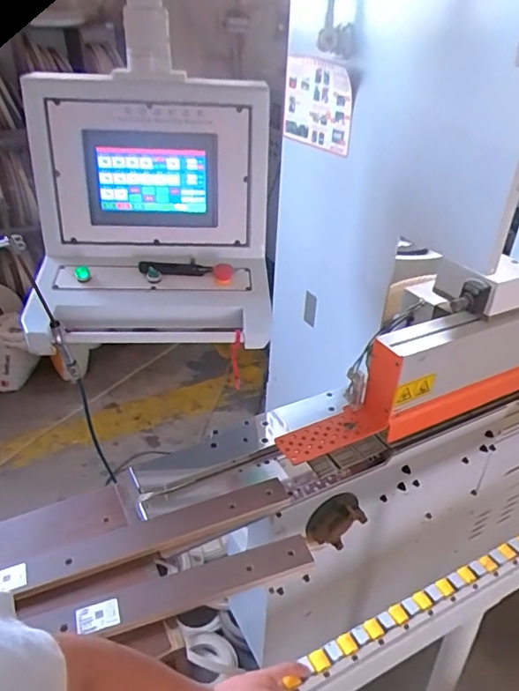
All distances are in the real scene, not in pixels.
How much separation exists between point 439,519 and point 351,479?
48.5 centimetres

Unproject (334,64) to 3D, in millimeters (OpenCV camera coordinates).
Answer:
(177, -668, 1199)

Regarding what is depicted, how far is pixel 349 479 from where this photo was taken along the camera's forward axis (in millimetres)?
1048

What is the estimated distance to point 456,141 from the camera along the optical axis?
1.424 metres

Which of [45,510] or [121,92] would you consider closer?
[45,510]

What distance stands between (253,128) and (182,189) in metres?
0.207

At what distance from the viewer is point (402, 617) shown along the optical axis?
2.660 ft

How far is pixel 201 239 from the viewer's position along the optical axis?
1165mm

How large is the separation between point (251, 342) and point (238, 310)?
0.259 ft

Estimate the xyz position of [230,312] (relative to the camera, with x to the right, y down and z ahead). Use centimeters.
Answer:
(-5.9, -6.9, 104.6)

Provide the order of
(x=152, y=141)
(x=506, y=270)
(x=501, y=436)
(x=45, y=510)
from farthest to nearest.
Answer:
(x=501, y=436) > (x=152, y=141) > (x=506, y=270) > (x=45, y=510)

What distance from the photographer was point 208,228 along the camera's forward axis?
1158mm

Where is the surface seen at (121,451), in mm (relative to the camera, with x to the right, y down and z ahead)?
(-645, 497, 2360)

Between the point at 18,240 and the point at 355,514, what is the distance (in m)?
0.838

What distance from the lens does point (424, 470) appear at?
118.1 centimetres

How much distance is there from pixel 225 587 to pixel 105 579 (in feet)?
0.661

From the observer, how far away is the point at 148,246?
3.844ft

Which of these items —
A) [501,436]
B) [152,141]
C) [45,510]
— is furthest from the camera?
[501,436]

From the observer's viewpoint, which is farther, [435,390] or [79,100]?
[79,100]

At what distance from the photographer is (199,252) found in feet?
3.857

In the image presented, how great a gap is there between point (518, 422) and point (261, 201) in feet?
2.914

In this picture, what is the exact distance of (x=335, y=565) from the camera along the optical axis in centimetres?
125.7
